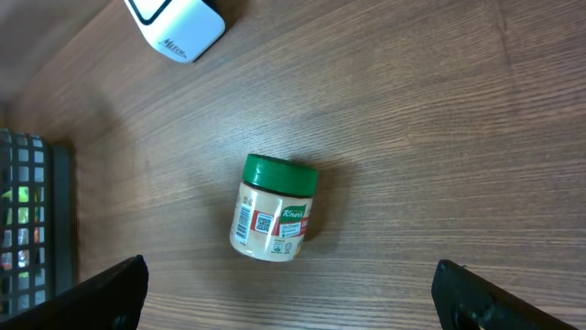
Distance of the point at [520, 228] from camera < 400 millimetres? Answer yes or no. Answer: Yes.
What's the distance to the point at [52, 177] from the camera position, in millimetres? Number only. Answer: 553
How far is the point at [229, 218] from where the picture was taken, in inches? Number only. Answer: 13.7
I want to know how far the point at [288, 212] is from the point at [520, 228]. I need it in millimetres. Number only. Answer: 165
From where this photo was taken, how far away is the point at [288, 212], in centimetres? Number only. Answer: 24.1
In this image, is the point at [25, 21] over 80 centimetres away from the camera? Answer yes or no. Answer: No.
